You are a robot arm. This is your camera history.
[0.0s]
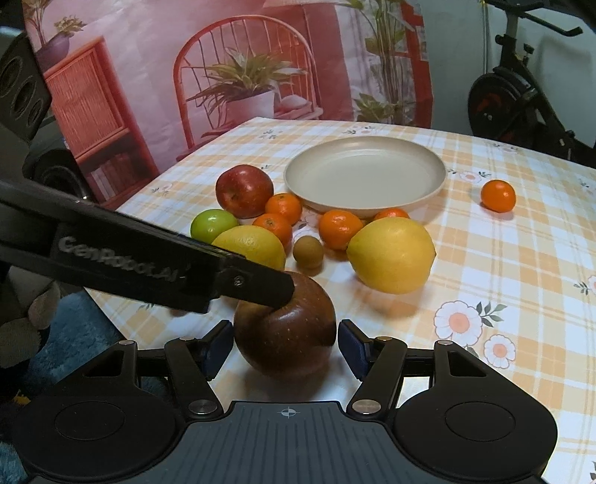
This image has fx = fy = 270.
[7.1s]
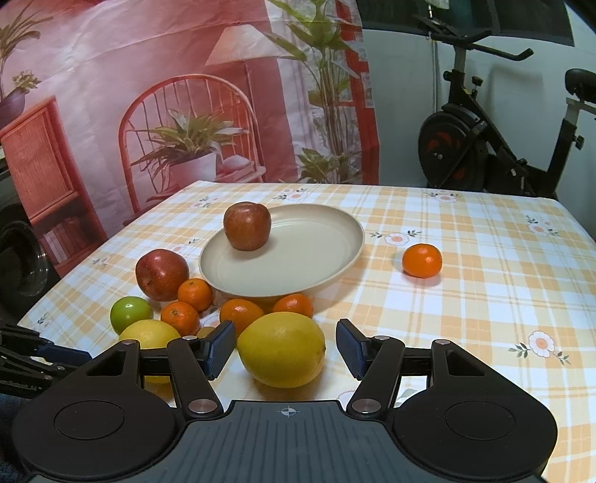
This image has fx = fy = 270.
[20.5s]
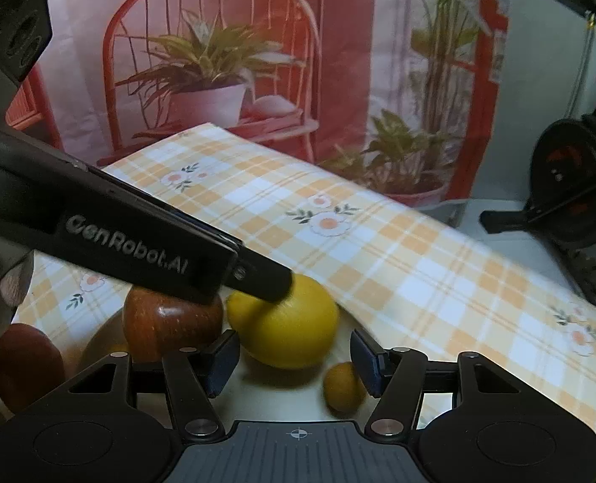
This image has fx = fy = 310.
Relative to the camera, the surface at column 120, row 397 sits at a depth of 59 mm.
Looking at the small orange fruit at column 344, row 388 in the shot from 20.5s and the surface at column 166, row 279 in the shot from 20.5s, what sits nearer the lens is the surface at column 166, row 279 in the shot from 20.5s.
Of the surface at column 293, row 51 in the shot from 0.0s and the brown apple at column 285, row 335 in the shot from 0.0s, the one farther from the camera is the surface at column 293, row 51 in the shot from 0.0s.
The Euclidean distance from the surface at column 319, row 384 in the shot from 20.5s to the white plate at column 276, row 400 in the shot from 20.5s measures 28 mm.
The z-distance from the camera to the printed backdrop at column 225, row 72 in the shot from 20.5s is 512 mm.
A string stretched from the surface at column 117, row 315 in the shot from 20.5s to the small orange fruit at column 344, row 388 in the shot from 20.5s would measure 154 mm.
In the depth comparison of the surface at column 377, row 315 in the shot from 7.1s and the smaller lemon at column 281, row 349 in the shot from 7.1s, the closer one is the smaller lemon at column 281, row 349 in the shot from 7.1s.
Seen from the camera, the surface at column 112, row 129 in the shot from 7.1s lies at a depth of 575 mm.
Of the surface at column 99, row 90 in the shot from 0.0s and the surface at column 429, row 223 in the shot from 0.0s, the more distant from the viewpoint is the surface at column 99, row 90 in the shot from 0.0s.
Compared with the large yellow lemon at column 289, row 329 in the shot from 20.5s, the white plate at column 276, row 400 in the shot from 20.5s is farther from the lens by 24 mm.
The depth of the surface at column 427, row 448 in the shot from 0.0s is 39 mm.
